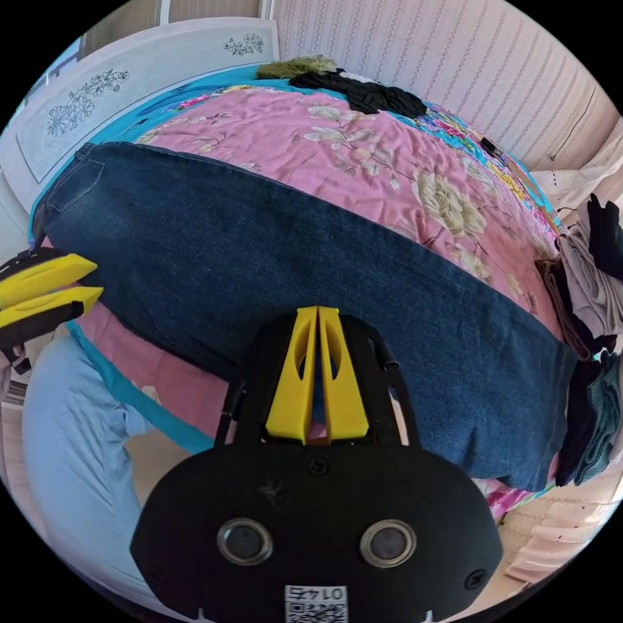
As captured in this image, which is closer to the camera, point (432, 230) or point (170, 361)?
point (170, 361)

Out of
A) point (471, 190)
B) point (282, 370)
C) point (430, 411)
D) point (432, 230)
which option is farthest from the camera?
point (471, 190)

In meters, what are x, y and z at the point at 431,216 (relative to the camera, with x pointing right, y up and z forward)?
(0.190, 0.151, 0.262)

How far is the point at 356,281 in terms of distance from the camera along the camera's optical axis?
18.6 cm

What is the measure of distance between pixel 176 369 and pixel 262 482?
0.165 m

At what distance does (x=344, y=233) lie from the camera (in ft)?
0.636

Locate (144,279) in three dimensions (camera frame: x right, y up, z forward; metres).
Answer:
(-0.173, 0.033, 0.165)

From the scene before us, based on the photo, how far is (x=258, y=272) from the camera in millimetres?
181

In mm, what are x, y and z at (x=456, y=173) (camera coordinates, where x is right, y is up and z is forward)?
(342, 328, 329)

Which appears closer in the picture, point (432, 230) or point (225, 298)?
point (225, 298)

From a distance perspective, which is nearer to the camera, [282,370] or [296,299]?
[282,370]

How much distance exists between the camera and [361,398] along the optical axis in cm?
6.8

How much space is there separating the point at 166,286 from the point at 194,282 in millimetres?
32

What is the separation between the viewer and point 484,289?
0.608 ft

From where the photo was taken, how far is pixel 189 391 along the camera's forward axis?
15.6cm

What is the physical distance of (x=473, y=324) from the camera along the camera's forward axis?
7.13 inches

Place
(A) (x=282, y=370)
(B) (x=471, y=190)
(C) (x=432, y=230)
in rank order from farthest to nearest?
(B) (x=471, y=190)
(C) (x=432, y=230)
(A) (x=282, y=370)

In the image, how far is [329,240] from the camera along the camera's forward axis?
0.193 metres

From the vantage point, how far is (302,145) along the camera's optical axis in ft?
0.957

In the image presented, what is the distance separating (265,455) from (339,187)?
31.3cm

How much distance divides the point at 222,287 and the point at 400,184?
1.084ft

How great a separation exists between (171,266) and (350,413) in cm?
20.7

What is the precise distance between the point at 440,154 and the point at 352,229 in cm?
44.7
